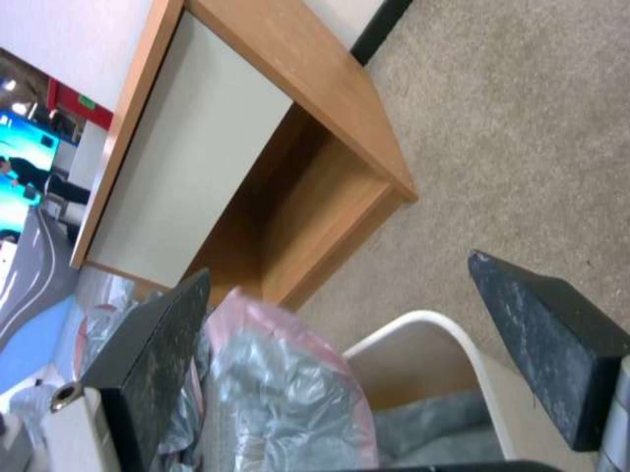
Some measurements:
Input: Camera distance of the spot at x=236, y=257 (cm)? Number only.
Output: 74.4
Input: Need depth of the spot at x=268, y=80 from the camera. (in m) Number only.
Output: 0.401
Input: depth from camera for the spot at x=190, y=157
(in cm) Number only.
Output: 44.9
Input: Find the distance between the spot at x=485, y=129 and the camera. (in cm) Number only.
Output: 52.7
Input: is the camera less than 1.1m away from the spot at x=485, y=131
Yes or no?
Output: yes
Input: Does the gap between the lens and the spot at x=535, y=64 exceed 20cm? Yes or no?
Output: yes
